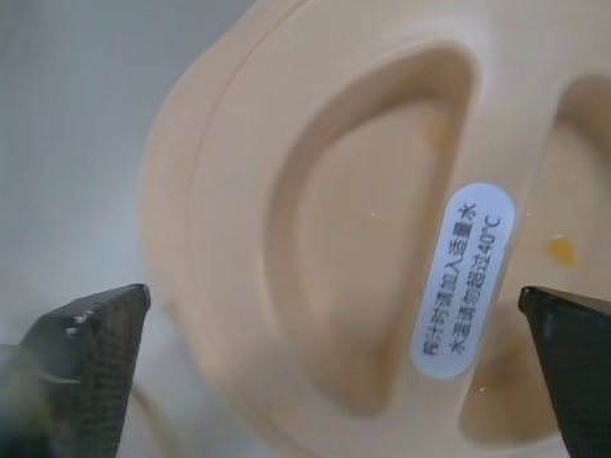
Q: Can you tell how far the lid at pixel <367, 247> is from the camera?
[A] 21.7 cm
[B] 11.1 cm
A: B
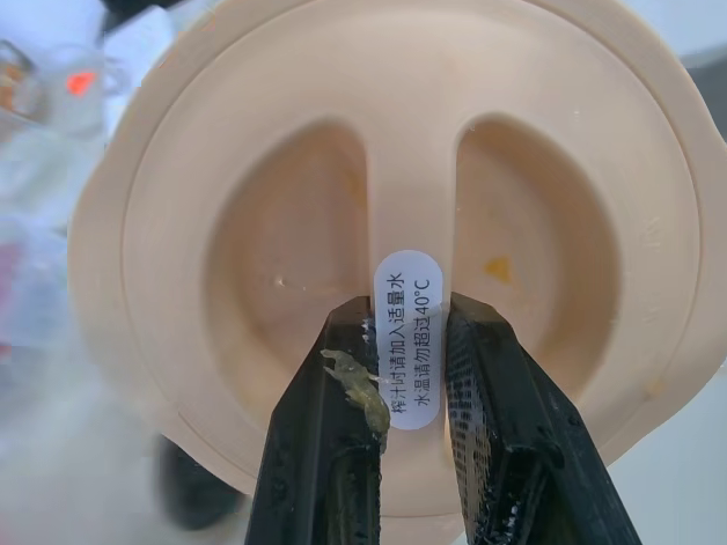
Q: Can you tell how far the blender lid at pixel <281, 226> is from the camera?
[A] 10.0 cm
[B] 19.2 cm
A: A
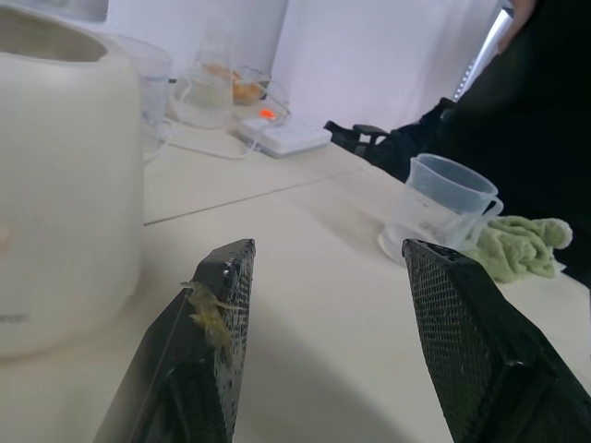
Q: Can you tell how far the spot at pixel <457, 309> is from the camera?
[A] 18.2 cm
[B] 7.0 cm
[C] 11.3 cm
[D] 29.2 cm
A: B
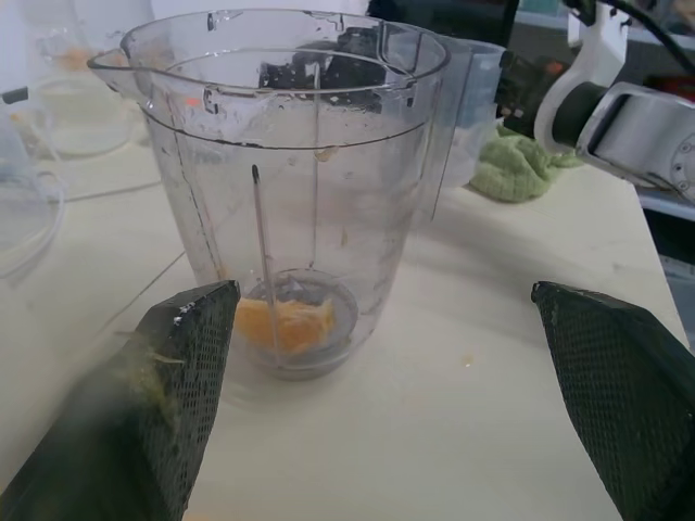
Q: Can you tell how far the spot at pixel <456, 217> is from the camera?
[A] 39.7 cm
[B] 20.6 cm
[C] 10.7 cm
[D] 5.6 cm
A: A
